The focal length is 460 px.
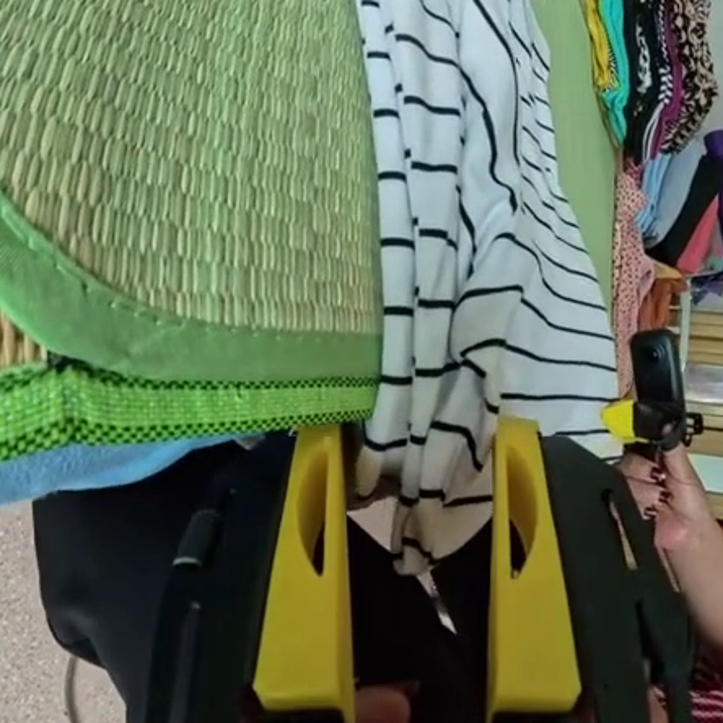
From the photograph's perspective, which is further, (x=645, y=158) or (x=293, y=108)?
(x=645, y=158)

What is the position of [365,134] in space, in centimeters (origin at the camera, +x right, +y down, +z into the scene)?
(0.0, -8.4, 16.1)

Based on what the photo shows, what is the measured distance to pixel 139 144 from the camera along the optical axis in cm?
9.2

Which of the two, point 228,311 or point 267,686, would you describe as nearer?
point 267,686

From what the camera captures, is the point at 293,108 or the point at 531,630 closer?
the point at 531,630

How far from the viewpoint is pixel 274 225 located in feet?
0.414

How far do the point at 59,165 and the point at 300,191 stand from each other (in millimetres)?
72

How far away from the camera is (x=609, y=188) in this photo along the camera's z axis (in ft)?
3.075

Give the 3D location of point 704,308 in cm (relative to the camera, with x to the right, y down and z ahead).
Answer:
(133.9, -26.1, 149.8)

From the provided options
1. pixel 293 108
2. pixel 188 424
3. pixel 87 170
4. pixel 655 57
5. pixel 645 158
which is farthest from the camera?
pixel 645 158

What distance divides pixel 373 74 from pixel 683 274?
5.032 feet

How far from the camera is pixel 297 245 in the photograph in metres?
0.133

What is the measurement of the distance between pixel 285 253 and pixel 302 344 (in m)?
0.026

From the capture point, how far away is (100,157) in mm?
84

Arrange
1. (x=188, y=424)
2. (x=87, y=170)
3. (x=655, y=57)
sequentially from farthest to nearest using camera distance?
(x=655, y=57)
(x=188, y=424)
(x=87, y=170)

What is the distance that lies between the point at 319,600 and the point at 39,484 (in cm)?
8.4

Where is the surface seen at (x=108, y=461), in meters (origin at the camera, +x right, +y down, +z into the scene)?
(-0.069, 0.025, 0.113)

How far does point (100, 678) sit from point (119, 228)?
2.621ft

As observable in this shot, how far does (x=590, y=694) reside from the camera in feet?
0.166

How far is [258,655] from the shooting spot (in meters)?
0.063

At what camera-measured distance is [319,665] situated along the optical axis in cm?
6.0

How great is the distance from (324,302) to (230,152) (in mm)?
52

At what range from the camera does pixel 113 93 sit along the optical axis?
0.279ft
